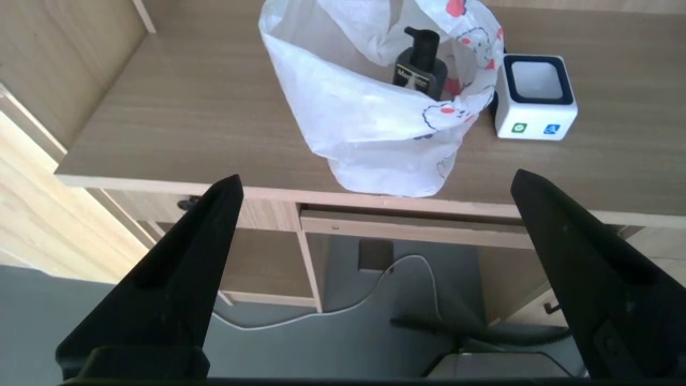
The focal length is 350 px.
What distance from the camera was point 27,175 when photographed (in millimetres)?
568

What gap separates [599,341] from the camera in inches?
3.37

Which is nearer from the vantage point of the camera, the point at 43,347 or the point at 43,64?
the point at 43,64

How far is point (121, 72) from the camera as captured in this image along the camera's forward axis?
60.9cm

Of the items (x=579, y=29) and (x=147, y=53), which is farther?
(x=579, y=29)

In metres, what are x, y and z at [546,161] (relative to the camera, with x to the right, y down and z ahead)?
(0.284, -0.059, 0.496)

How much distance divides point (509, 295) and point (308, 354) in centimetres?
57.6

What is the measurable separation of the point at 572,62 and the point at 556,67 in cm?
16.3

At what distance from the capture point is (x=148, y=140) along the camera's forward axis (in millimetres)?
506

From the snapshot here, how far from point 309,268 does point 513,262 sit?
538mm

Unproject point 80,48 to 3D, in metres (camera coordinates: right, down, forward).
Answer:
(-0.398, -0.234, 0.528)

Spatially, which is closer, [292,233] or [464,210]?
[464,210]

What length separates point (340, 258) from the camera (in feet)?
3.846

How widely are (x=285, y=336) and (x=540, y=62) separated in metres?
0.923

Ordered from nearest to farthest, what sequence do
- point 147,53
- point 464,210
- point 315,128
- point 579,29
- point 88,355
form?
point 88,355, point 315,128, point 464,210, point 147,53, point 579,29

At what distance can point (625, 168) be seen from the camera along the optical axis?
0.491m

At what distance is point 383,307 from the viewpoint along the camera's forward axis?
1088 millimetres

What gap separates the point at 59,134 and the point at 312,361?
31.90 inches

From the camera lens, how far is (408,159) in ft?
1.354

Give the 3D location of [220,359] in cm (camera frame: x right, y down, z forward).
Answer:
(-35.4, 44.9, 101.5)

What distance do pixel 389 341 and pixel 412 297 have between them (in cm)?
15.2

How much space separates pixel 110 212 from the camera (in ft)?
2.122

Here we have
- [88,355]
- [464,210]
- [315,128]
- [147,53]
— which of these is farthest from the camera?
[147,53]
